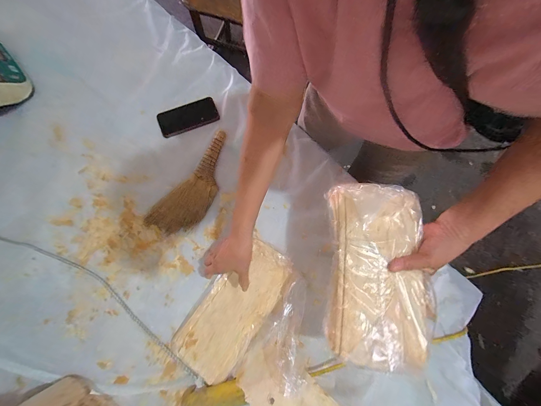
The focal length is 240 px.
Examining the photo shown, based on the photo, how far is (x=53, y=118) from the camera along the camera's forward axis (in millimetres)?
659

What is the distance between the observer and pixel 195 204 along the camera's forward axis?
23.83 inches

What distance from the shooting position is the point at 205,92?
67.9cm

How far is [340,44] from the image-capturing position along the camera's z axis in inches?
8.97

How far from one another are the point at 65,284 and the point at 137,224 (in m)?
0.21

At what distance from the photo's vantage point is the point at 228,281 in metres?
0.57

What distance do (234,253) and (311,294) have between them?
10.15 inches

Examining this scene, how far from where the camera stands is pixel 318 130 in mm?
790

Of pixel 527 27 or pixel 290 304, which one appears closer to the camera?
pixel 527 27

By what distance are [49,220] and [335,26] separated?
0.74 metres

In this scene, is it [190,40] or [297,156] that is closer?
[297,156]

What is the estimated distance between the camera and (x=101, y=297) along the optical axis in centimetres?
56.2

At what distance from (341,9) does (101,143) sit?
664mm

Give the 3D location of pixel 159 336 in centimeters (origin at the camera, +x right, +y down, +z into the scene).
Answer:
(-25.5, 30.7, 54.7)

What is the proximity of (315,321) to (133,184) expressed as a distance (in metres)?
0.57

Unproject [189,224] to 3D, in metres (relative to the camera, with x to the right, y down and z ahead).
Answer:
(-0.204, 0.053, 0.601)

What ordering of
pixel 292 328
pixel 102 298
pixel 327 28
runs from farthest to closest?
pixel 102 298 → pixel 292 328 → pixel 327 28

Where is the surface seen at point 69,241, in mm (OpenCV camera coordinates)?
(-496, 94, 586)

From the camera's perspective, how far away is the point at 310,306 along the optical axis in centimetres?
58.2

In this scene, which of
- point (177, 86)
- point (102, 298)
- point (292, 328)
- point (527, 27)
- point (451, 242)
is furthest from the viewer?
point (177, 86)

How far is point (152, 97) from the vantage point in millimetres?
664

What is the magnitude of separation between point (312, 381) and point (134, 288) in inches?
17.43
